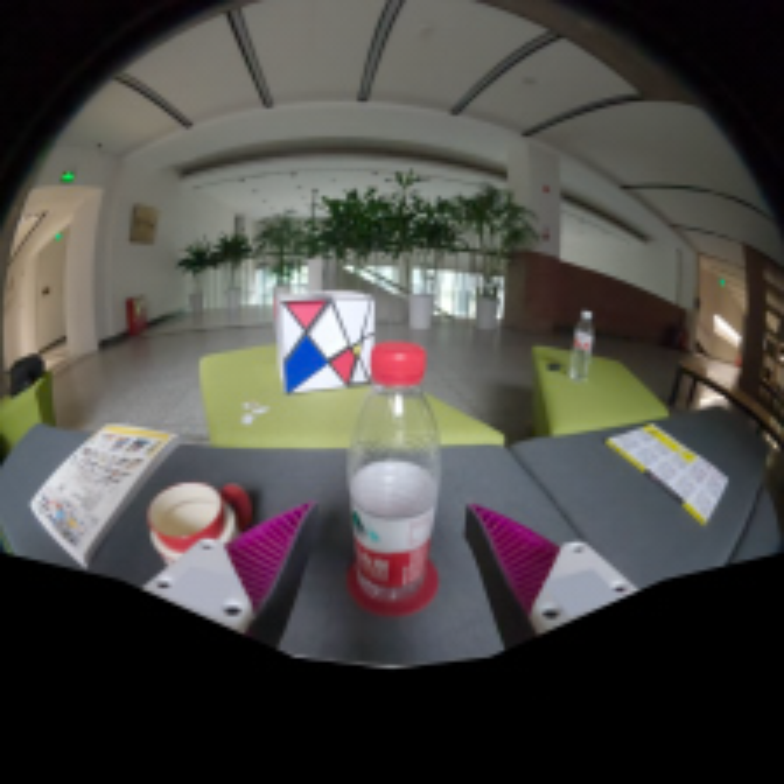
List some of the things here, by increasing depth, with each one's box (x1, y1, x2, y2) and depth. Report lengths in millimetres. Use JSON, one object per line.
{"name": "plastic water bottle", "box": [346, 343, 441, 606], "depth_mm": 175}
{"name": "white and red cup", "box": [147, 483, 252, 564], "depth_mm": 209}
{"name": "red coaster", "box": [346, 560, 438, 616], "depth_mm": 253}
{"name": "green ottoman", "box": [200, 346, 504, 448], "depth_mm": 610}
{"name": "colorful geometric box", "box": [276, 290, 374, 392], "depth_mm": 652}
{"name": "green ottoman", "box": [532, 346, 668, 438], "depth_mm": 760}
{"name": "plastic water bottle", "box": [570, 312, 595, 382], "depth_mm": 827}
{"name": "green potted plant", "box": [318, 189, 388, 273], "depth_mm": 2953}
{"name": "green potted plant", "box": [175, 238, 217, 315], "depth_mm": 4682}
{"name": "green potted plant", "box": [214, 234, 252, 312], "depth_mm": 4753}
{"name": "green potted plant", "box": [256, 214, 304, 301], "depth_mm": 5061}

